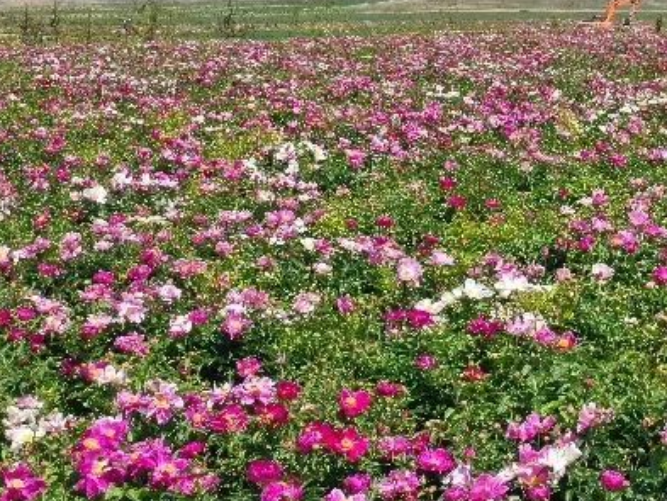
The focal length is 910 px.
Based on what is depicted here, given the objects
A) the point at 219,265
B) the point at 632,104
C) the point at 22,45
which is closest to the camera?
the point at 219,265

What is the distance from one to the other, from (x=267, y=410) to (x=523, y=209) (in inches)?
201

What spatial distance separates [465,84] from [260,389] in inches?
499

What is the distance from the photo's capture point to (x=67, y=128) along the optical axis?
43.4 ft

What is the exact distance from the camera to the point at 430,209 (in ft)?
30.1

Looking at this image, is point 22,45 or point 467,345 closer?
point 467,345

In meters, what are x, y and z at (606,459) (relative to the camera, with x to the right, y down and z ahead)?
(1.35, 1.03, 4.42)

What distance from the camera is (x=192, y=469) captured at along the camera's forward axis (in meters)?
4.32

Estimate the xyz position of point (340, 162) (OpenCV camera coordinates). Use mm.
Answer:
(100, -1070, 10991)

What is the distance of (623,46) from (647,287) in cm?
1908

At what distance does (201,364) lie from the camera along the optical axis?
19.6 ft

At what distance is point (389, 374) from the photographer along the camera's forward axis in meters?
5.77

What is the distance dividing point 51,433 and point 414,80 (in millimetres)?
13323

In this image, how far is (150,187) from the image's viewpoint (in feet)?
31.3

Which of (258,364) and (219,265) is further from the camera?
(219,265)

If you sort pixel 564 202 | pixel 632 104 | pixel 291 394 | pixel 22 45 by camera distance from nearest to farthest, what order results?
pixel 291 394, pixel 564 202, pixel 632 104, pixel 22 45

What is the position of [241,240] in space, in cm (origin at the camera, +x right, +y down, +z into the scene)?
(-75, -10, 795)

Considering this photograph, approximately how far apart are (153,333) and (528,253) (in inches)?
128

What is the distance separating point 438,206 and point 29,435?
210 inches

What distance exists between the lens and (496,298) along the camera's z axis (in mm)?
6535

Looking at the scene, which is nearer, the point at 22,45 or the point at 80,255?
the point at 80,255

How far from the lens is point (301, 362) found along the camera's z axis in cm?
605

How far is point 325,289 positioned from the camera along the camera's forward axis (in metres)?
7.18
